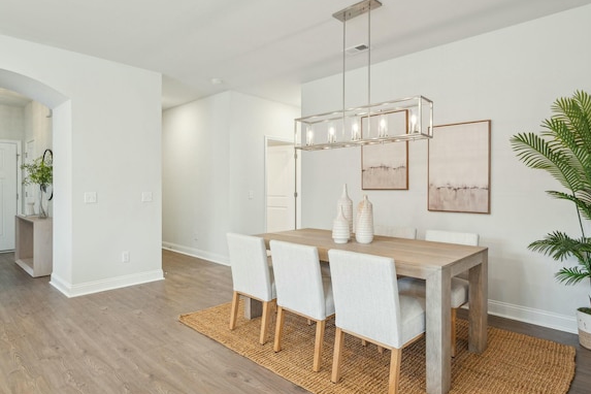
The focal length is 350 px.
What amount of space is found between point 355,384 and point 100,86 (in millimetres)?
3985

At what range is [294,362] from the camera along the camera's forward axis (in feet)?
7.86

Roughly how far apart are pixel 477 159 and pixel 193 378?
300cm

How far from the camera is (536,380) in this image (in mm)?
2173

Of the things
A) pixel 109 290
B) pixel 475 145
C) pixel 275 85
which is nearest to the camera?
pixel 475 145

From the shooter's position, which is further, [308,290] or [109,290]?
[109,290]

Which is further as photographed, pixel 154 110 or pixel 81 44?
pixel 154 110

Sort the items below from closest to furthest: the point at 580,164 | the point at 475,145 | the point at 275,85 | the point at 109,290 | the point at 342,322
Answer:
the point at 342,322
the point at 580,164
the point at 475,145
the point at 109,290
the point at 275,85

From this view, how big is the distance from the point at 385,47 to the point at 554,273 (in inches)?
102

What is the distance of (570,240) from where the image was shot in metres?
2.63

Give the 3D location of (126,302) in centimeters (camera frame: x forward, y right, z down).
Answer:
(362, -172, 108)

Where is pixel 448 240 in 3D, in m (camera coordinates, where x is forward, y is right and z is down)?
(2.96, 1.28, 0.37)

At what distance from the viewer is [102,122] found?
13.2 ft

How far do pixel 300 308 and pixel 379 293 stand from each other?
693mm

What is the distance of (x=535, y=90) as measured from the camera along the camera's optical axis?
119 inches

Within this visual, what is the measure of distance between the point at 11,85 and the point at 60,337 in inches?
112

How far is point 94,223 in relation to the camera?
3.98 meters

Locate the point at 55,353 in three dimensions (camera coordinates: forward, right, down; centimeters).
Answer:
(255, -172, 112)

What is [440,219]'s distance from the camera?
3.61m

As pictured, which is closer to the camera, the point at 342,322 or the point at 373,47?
the point at 342,322

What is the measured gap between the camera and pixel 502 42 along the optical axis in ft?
10.4

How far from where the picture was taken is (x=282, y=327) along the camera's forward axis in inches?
102

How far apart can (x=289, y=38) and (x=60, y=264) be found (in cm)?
362
